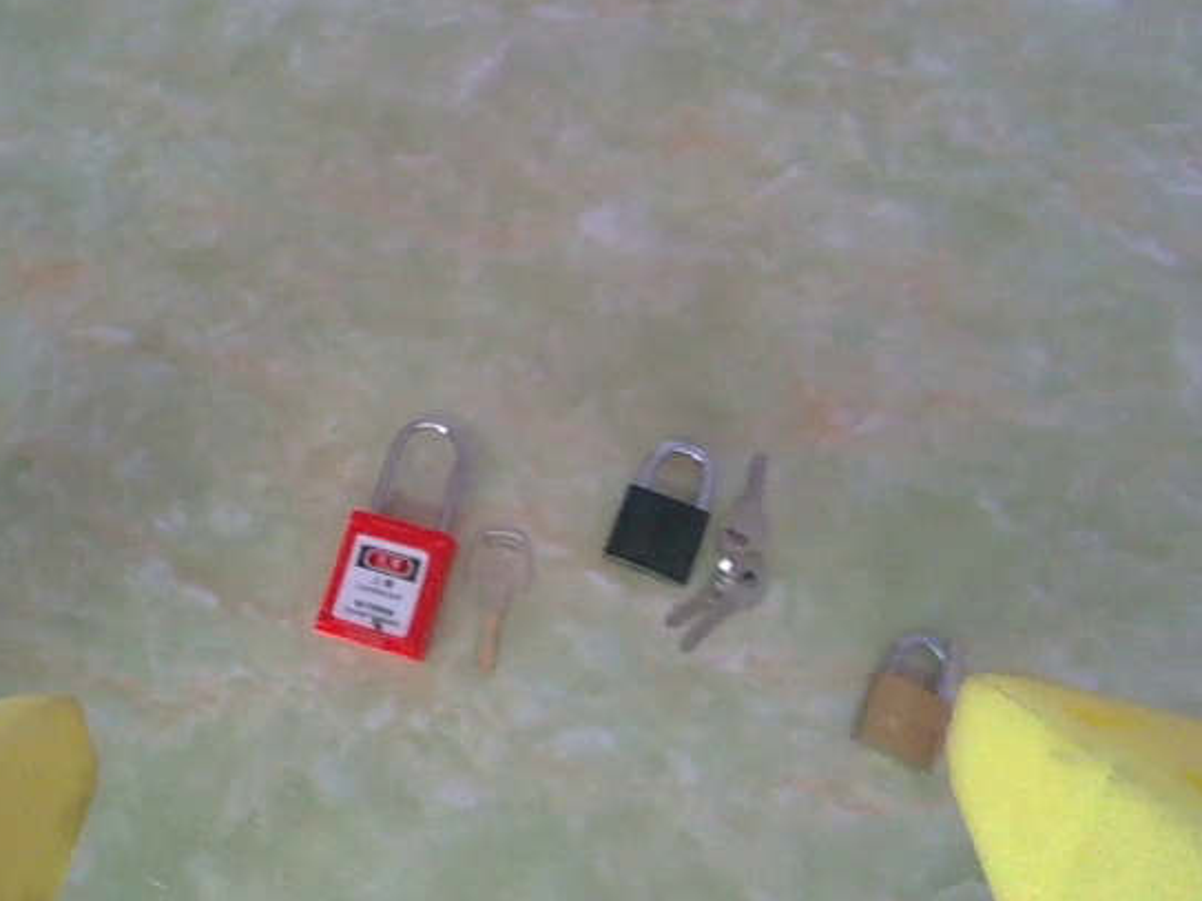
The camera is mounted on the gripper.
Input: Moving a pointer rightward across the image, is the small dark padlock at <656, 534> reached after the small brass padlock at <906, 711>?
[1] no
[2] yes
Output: 1
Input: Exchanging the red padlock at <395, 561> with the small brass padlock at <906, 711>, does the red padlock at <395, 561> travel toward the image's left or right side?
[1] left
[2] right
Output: 2
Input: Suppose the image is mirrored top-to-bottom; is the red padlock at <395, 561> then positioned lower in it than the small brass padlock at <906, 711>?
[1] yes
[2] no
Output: 1
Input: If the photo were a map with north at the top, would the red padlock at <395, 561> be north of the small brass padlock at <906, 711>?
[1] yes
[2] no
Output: 1
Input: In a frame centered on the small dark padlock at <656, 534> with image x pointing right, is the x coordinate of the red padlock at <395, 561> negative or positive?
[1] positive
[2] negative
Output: 2
